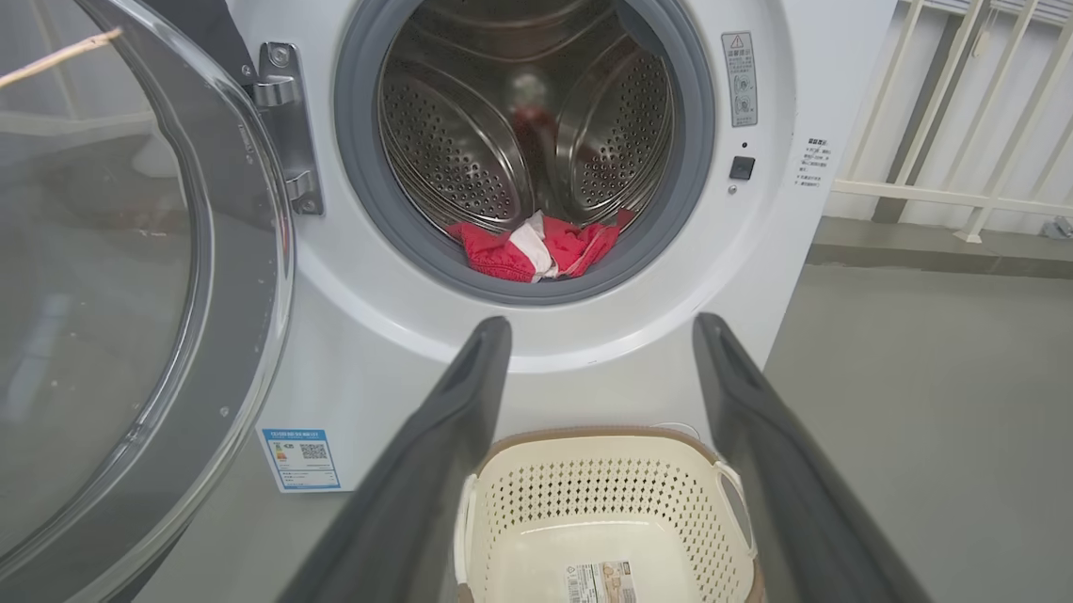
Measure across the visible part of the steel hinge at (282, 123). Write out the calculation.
Real size ≈ 13.9 cm
Opposite edges: (269, 43), (298, 212)
Size in pixels = √((298 − 269)² + (212 − 43)²) = 171 px
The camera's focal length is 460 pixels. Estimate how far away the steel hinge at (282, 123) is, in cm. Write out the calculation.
Depth = focal length × real size / size in pixels = 460 × 13.9 / 171 = 37.4 cm
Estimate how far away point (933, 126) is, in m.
1.41
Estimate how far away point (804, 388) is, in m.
0.93
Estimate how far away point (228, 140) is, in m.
0.24
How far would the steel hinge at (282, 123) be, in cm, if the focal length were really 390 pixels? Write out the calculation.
Depth = focal length × real size / size in pixels = 390 × 13.9 / 171 = 31.7 cm
